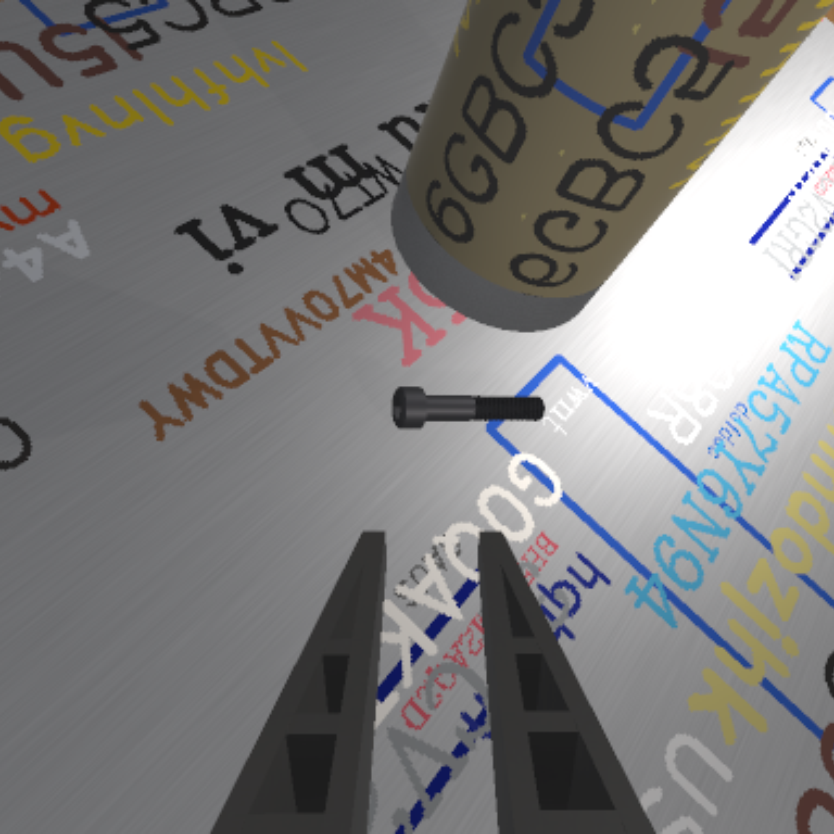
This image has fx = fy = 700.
fingertip closer (the bolt or the surface at (450, 96)): The bolt.
the surface at (74, 487) separation from fingertips: 6.9cm.
Image up/down needed from the gripper's centerline for the surface at (698, 105): Up.
TCP lateral offset to the surface at (698, 105): Right by 4.9cm.
the surface at (698, 105) forward separation from fingertips along the tool axis: 4.9cm.
